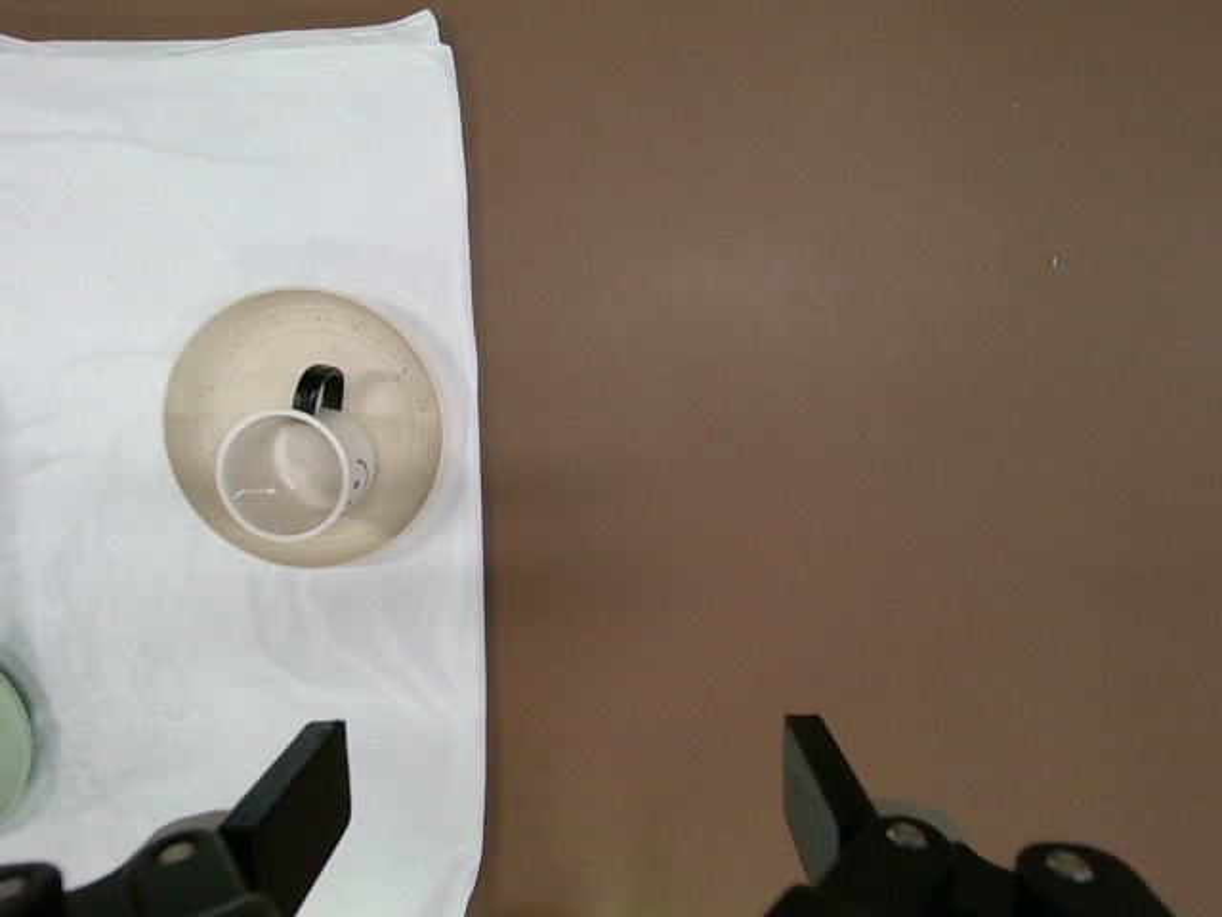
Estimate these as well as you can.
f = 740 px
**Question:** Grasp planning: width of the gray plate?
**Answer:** 22.8 centimetres.

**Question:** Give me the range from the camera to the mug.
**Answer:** 61.2 centimetres.

